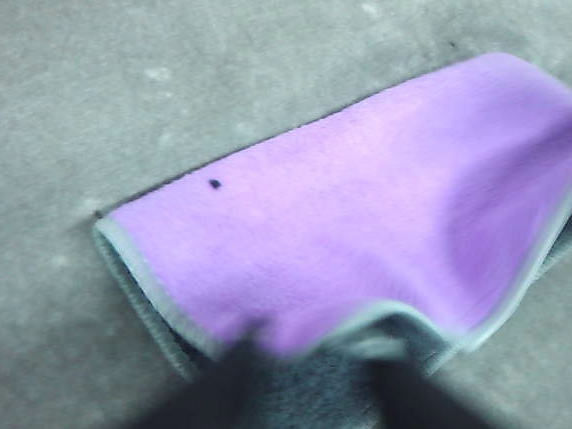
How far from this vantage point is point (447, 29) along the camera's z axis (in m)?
0.273

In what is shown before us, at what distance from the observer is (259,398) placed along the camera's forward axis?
97mm

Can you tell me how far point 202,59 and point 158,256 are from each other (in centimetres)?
9.9

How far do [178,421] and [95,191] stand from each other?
129mm

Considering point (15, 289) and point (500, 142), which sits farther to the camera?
point (500, 142)

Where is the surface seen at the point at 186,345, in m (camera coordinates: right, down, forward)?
(-0.037, 0.049, 0.171)

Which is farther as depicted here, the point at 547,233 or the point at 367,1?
the point at 367,1

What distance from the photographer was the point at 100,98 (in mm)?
197

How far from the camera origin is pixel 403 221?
0.211 m

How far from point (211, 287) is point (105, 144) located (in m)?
0.074

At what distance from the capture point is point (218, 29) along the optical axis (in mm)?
225

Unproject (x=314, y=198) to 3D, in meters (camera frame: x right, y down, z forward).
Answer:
(0.013, -0.007, 0.202)

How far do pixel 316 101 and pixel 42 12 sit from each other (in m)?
0.126

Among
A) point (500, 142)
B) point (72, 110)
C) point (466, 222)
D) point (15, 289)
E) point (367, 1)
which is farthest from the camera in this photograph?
point (367, 1)

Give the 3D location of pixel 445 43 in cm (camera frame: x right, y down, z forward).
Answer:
(9.6, -10.2, 26.9)

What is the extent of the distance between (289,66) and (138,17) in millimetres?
73

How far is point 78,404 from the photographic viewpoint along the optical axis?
0.159 m

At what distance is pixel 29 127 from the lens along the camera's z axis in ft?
0.605

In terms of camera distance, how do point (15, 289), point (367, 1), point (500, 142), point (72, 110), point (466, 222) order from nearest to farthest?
point (15, 289) → point (72, 110) → point (466, 222) → point (500, 142) → point (367, 1)

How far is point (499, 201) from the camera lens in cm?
22.5

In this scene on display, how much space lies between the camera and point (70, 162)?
7.26 inches

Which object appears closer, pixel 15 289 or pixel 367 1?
pixel 15 289

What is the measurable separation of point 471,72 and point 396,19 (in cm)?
5.3
